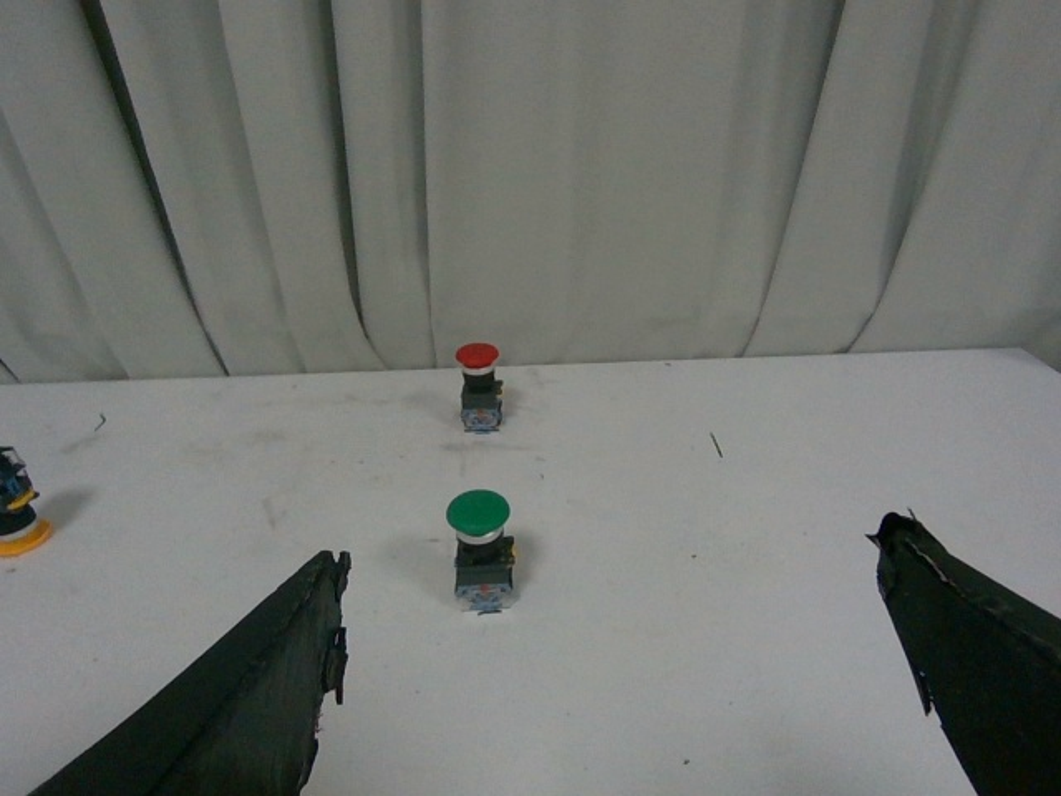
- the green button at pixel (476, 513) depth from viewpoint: 40.4 cm
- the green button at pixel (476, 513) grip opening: 3.6 cm
